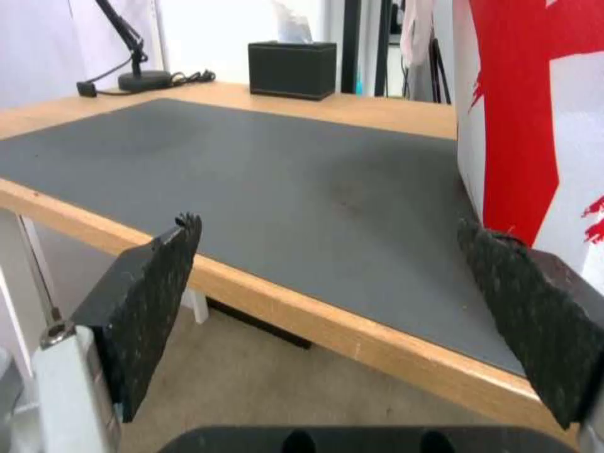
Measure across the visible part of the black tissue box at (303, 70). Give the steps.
True size: about 22.5 cm
Opposite edges: (249, 69), (335, 71)
Size in pixels = sqrt((335 - 249)^2 + (71 - 69)^2) = 86 px
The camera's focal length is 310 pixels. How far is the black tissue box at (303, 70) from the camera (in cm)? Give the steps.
Depth = focal length * true size / size in pixels = 310 * 22.5 / 86 = 81.1 cm
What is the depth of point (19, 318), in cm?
64.5
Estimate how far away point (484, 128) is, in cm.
22.0
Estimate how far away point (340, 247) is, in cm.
29.3
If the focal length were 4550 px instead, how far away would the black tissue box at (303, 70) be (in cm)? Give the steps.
Depth = focal length * true size / size in pixels = 4550 * 22.5 / 86 = 1190.4 cm
